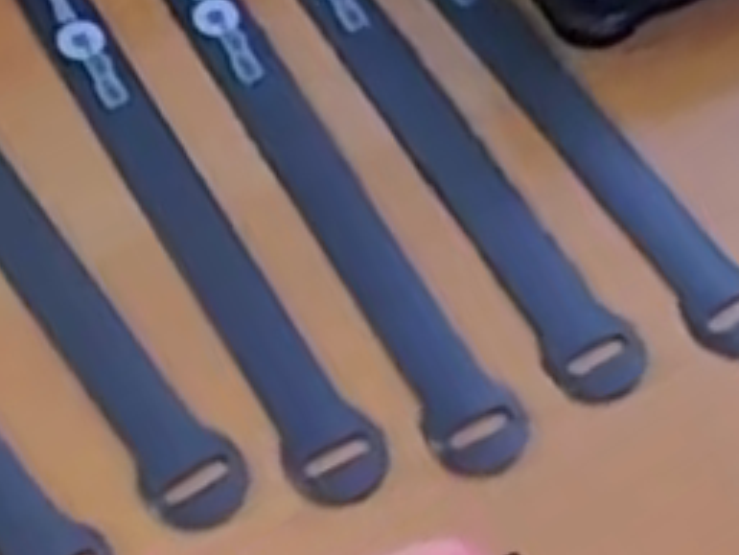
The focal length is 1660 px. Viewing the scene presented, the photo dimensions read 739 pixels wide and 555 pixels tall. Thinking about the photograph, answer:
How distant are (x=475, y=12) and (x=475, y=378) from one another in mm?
126

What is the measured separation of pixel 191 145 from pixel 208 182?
1.4 centimetres

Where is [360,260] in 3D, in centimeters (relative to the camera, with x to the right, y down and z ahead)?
(-0.2, -0.5, 46.3)

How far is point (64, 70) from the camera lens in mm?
488

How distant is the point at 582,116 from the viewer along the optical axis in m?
0.49

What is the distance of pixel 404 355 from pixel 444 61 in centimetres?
10.1

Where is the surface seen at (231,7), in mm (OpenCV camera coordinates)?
(-42, -81, 503)

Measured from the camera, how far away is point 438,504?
0.43 metres

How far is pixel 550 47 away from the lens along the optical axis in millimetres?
507

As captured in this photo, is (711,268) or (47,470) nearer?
(47,470)

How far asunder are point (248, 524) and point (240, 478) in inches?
0.48

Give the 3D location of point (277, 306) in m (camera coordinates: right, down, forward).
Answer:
(-0.025, 0.008, 0.452)

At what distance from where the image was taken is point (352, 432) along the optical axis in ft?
1.43

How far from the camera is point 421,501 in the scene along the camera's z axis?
428 mm

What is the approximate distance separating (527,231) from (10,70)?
0.518ft

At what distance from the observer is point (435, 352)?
45.0 cm

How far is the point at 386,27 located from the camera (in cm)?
50.5

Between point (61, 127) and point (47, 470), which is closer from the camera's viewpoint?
point (47, 470)

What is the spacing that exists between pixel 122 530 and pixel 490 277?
12.4cm

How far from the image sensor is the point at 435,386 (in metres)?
0.45
